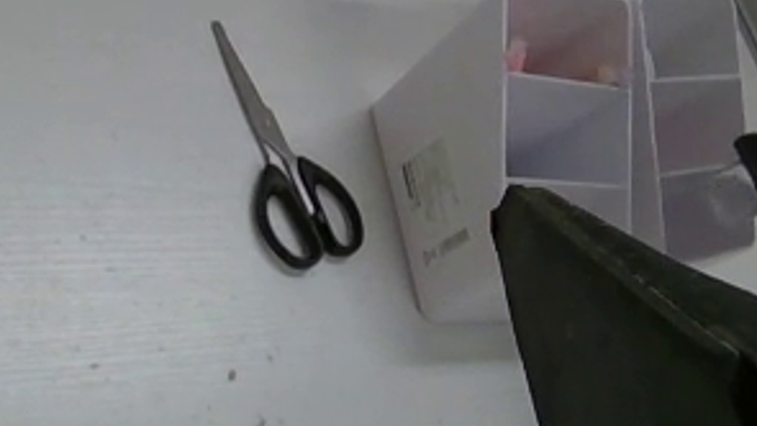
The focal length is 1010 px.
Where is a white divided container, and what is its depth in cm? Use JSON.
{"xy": [470, 127], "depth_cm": 53.5}
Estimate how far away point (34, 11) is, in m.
0.540
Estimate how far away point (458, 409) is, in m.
0.543
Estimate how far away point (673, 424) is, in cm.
9.2
